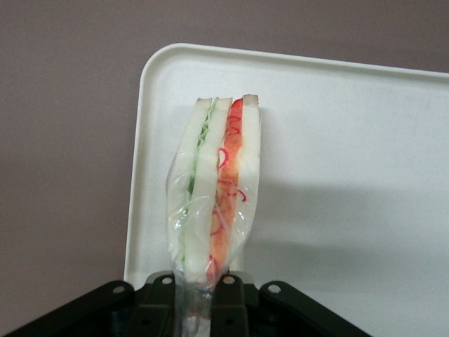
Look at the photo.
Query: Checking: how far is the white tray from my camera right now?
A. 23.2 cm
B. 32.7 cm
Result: A. 23.2 cm
